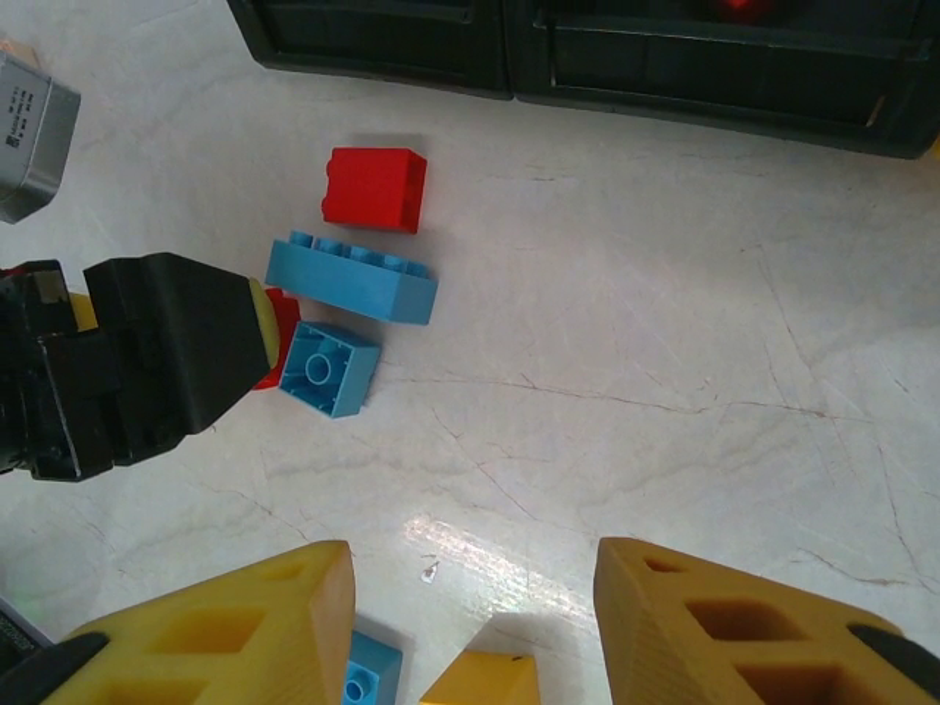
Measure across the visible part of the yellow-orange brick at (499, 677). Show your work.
Real size ≈ 3.6 cm
Edge pixels: (441, 677), (536, 677)
Apparent size = 536 − 441 = 95 px
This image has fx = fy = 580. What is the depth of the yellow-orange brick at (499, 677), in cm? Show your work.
Depth = focal length × real size / apparent size = 580 × 3.6 / 95 = 22.0 cm
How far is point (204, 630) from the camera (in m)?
0.071
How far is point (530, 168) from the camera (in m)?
0.224
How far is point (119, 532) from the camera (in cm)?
32.7
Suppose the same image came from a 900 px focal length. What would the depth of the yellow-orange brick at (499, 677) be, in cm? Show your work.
Depth = focal length × real size / apparent size = 900 × 3.6 / 95 = 34.1 cm
